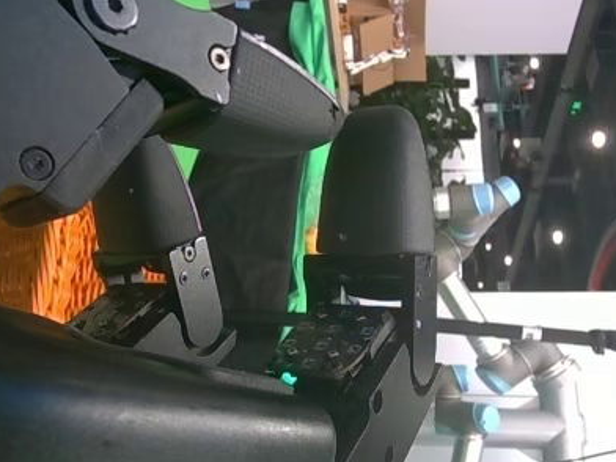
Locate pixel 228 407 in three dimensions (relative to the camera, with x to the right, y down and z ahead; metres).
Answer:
(-0.009, 0.021, 0.072)

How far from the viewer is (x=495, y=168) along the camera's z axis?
17.290ft

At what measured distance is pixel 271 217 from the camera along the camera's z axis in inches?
43.65

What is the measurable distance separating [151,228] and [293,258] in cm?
93.1

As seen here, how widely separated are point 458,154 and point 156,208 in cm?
482.3

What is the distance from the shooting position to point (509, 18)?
8.827 feet

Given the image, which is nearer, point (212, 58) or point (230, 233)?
point (212, 58)

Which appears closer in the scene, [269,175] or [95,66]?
[95,66]

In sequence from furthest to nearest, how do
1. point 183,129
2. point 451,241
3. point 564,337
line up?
1. point 451,241
2. point 564,337
3. point 183,129

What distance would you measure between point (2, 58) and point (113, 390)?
0.141 feet

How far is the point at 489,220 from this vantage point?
1404mm

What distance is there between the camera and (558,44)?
2826mm

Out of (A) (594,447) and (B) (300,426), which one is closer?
(B) (300,426)

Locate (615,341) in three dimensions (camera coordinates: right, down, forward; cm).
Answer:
(46.1, 16.6, 87.8)

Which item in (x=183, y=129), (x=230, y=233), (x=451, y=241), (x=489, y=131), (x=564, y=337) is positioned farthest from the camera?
(x=489, y=131)

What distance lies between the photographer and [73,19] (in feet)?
0.27

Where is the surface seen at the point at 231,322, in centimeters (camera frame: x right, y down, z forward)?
(-12.5, 15.3, 101.2)

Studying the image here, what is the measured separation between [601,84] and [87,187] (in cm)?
540.2

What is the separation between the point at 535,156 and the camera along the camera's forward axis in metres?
5.21

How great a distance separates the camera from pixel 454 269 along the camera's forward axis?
1705 millimetres

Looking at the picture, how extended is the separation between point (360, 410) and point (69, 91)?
0.218 feet

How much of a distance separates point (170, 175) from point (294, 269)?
92.4cm

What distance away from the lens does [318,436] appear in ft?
0.27
